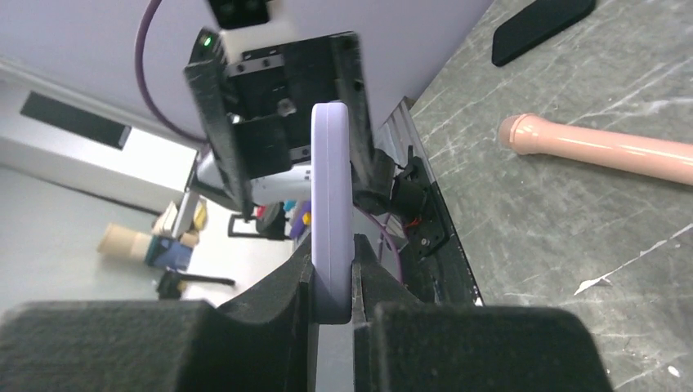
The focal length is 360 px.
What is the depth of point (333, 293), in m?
0.105
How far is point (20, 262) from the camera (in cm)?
240.2
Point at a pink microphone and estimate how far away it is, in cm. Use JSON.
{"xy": [658, 158], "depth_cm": 29.3}
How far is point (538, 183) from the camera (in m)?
0.421
